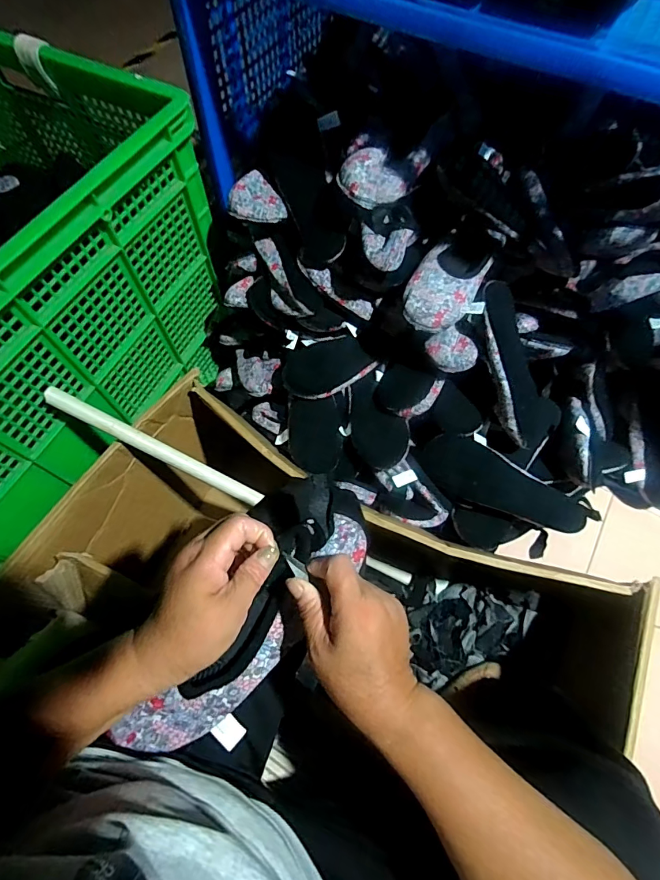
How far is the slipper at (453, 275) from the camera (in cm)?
66.8
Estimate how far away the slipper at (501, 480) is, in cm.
67.6
